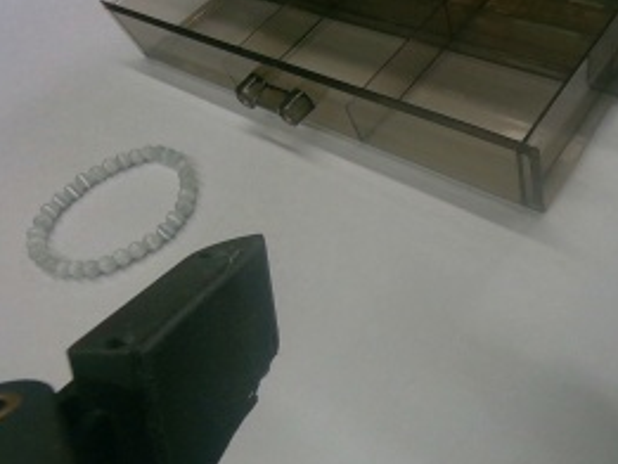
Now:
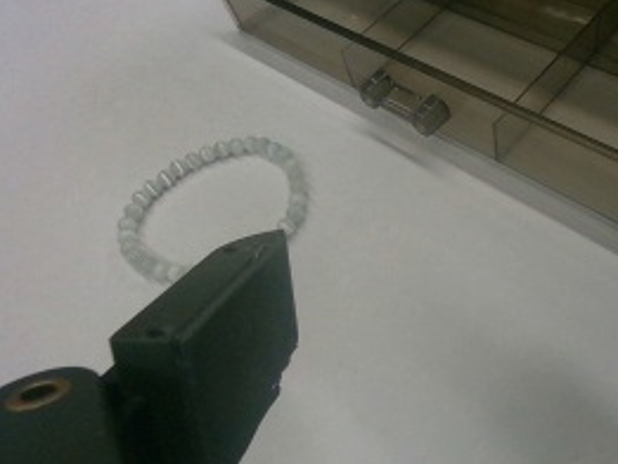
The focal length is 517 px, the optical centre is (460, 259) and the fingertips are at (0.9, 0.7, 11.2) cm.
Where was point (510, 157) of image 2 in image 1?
[373, 137]
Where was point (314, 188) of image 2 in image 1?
[203, 184]
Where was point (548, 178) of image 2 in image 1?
[400, 150]
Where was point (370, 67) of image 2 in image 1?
[245, 73]
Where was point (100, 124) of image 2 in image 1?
[17, 151]
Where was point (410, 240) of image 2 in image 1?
[284, 217]
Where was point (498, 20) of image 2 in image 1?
[371, 21]
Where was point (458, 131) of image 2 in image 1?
[324, 119]
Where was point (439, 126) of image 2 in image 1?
[304, 116]
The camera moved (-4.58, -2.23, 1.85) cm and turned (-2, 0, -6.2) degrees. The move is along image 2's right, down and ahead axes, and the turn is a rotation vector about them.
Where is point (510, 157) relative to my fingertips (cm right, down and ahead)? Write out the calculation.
Match in image 1: (373, 137)
Lens distortion: small
With the camera's turn undone = (373, 137) rotated by (2, 0, 6.2) degrees = (387, 109)
Parallax in x = 387 − 510 = -123 px
Pixels from centre = 387 − 460 = -73 px
Depth = (focal length × move right − pixels from centre × move ahead) ÷ parallax = (517 × (-4.58) − (-73) × 1.85) ÷ (-123) = (-2367.86 − (-135.05)) ÷ (-123) = -2232.81 ÷ (-123) = 18.2 cm
Right of the camera = (x − centre x) × depth ÷ focal length = (510 − 460) × 18.2 ÷ 517 = 1.8 cm
Down from the camera = (y − centre y) × depth ÷ focal length = (157 − 259) × 18.2 ÷ 517 = -3.6 cm
Offset = (right, down, depth) − fingertips = (1.8, -3.6, 18.2) − (0.9, 0.7, 11.2) = (0.9, -4.3, 7.0) cm
Would closing now pinch that exact spot? no
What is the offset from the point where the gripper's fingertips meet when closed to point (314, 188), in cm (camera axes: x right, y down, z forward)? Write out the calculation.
Match in image 1: (203, 184)
Lens distortion: small
With the camera's turn undone = (203, 184) rotated by (2, 0, 6.2) degrees = (212, 138)
Parallax in x = 212 − 314 = -102 px
Pixels from centre = 212 − 460 = -248 px
Depth = (focal length × move right − pixels from centre × move ahead) ÷ parallax = (517 × (-4.58) − (-248) × 1.85) ÷ (-102) = (-2367.86 − (-458.8)) ÷ (-102) = -1909.06 ÷ (-102) = 18.7 cm
Right of the camera = (x − centre x) × depth ÷ focal length = (314 − 460) × 18.7 ÷ 517 = -5.3 cm
Down from the camera = (y − centre y) × depth ÷ focal length = (188 − 259) × 18.7 ÷ 517 = -2.6 cm
Offset = (right, down, depth) − fingertips = (-5.3, -2.6, 18.7) − (0.9, 0.7, 11.2) = (-6.2, -3.3, 7.5) cm
Would closing now pinch that exact spot? no
